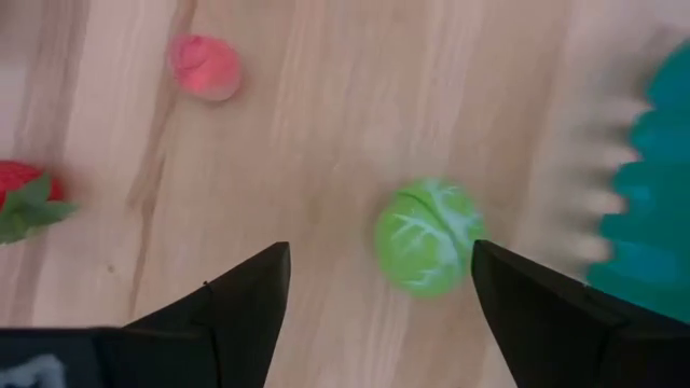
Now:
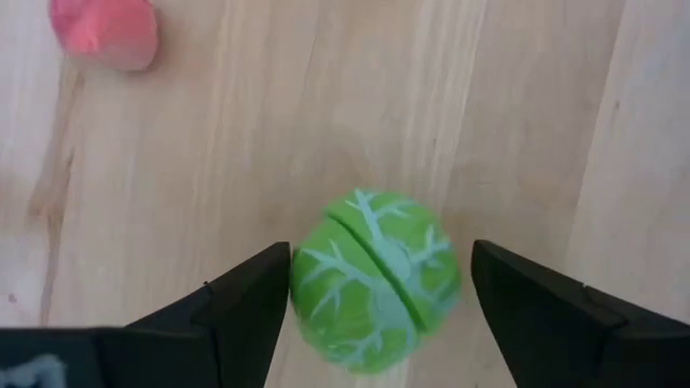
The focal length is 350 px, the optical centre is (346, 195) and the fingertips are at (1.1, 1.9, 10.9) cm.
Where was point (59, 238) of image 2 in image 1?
[151, 224]
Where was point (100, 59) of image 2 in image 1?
[203, 95]
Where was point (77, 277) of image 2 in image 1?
[163, 253]
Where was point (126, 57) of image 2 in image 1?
[219, 92]
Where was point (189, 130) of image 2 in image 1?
[256, 144]
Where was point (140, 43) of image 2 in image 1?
[231, 83]
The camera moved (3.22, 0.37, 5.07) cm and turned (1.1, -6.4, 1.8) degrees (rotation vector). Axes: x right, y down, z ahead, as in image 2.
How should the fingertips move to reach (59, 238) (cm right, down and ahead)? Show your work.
Match in image 1: (151, 224)
Lens distortion: small
Corrected for the turn = (151, 224) rotated by (-1.1, 6.4, -1.8) degrees = (200, 234)
Shift in x = 200 - 59 = 141 px
Pixels from centre = 200 - 346 = -146 px
Depth = (focal length * move right - pixels from centre * move ahead) / shift = (350 * 3.22 - (-146) * 5.07) / 141 = (1127 - (-740.22)) / 141 = 1867.22 / 141 = 13.2 cm
Right of the camera ≈ -11.0 cm
Down from the camera ≈ 1.7 cm
Offset = (right, down, depth) - fingertips = (-11.0, 1.7, 13.2) - (1.1, 1.9, 10.9) = (-12.1, -0.2, 2.3) cm
Is that point where the fingertips would close? no
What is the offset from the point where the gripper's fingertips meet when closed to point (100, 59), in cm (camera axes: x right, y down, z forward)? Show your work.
Match in image 1: (203, 95)
Lens distortion: small
Corrected for the turn = (203, 95) rotated by (-1.1, 6.4, -1.8) degrees = (245, 110)
Shift in x = 245 - 100 = 145 px
Pixels from centre = 245 - 346 = -101 px
Depth = (focal length * move right - pixels from centre * move ahead) / shift = (350 * 3.22 - (-101) * 5.07) / 145 = (1127 - (-512.07)) / 145 = 1639.07 / 145 = 11.3 cm
Right of the camera ≈ -8.1 cm
Down from the camera ≈ -4.5 cm
Offset = (right, down, depth) - fingertips = (-8.1, -4.5, 11.3) - (1.1, 1.9, 10.9) = (-9.2, -6.4, 0.4) cm
Is that point where the fingertips would close? no
